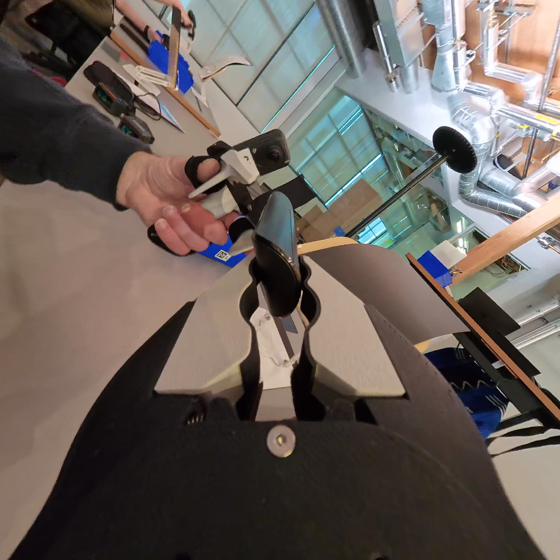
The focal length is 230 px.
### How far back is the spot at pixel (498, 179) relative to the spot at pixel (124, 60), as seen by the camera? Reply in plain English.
About 1.70 m.

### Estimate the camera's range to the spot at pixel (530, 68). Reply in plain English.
2.58 m.

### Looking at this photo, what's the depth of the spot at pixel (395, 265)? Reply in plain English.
Maybe 0.64 m.

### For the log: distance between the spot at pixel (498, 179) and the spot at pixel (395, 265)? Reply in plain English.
Around 3.57 m, point to point.

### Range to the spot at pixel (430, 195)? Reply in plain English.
Looks like 4.73 m.

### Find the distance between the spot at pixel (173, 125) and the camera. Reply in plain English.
The spot at pixel (173, 125) sits about 1.18 m away.

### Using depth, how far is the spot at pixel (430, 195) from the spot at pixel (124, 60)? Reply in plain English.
About 5.22 m, straight-line.

